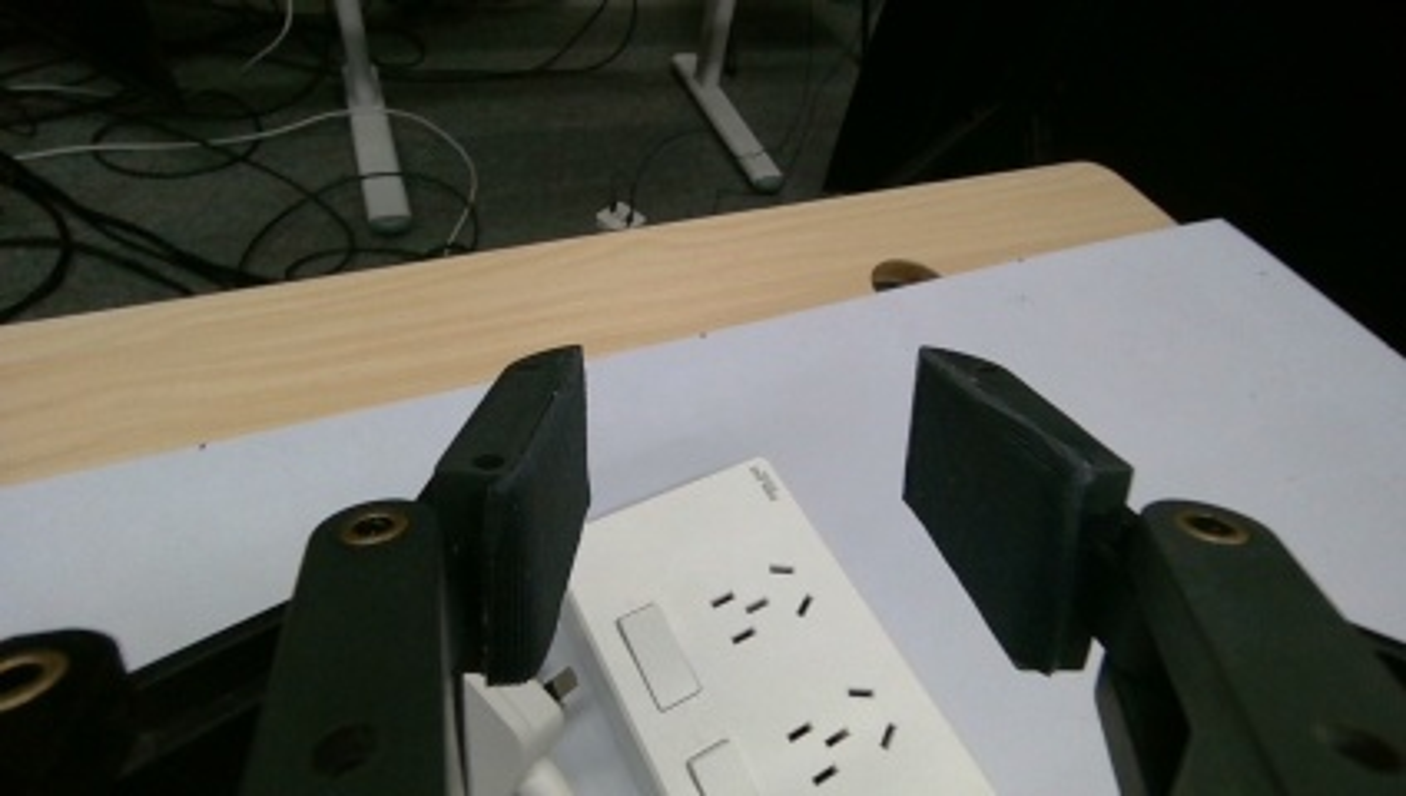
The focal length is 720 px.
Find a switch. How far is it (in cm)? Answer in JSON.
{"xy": [651, 641], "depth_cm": 20.9}
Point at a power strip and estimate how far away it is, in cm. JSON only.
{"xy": [774, 704], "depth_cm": 20.5}
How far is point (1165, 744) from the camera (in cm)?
6.5
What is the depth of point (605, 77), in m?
1.73
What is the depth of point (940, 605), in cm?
26.3
